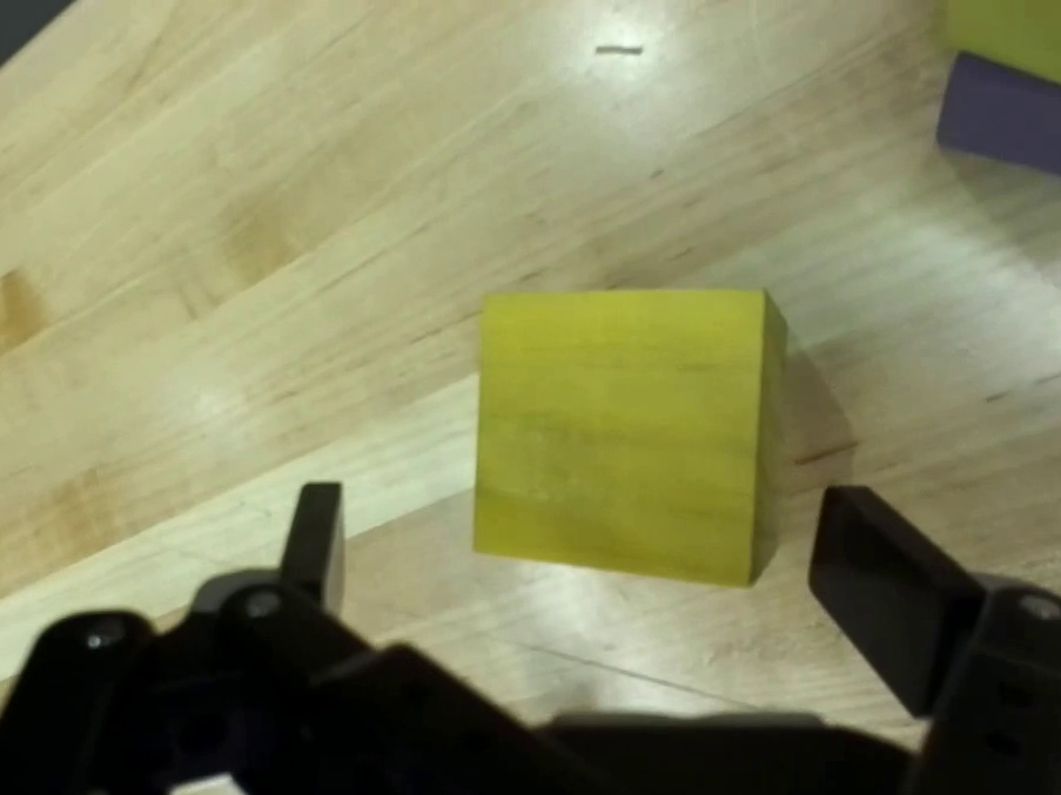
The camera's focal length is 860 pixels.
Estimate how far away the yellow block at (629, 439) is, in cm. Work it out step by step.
Actual span ~ 4.9 cm
Opposite edges: (624, 569), (635, 291)
Span in pixels = sqrt((635 - 624)**2 + (569 - 291)**2) = 278 px
Depth = focal length * actual span / span in pixels = 860 * 4.9 / 278 = 15.2 cm
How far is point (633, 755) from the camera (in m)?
0.088
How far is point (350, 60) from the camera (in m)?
0.245
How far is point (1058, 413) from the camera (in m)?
0.166
